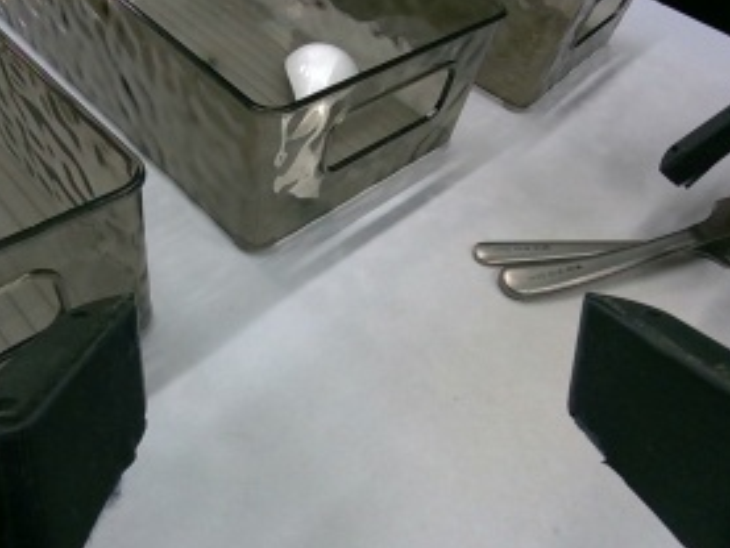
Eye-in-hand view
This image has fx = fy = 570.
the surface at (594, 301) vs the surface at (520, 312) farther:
The surface at (520, 312).
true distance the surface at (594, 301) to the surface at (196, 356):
15.8 centimeters.
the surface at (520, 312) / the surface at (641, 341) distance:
18.1 centimeters.
